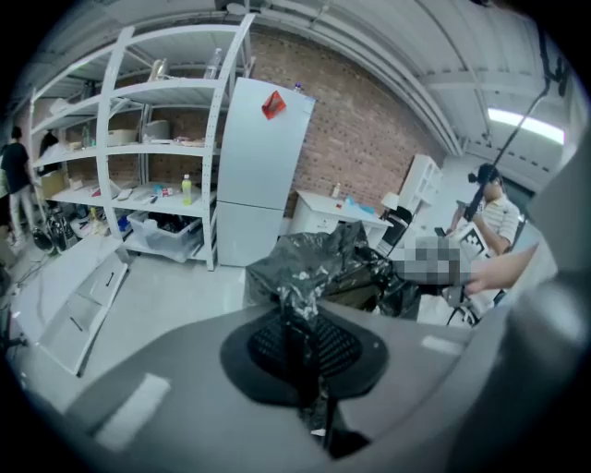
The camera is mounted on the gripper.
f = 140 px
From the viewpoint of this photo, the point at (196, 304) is 88.9 cm away.
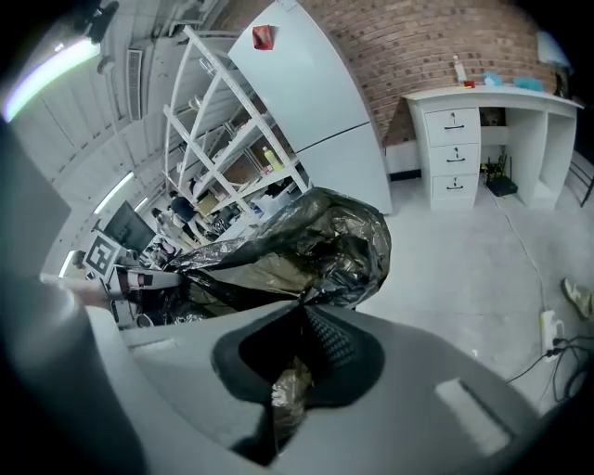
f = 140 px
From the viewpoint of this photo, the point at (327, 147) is 81.1 cm away.
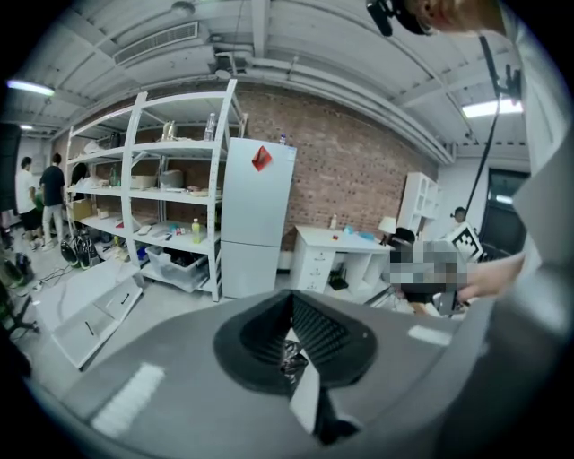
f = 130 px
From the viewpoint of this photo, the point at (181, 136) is 129.2 cm away.
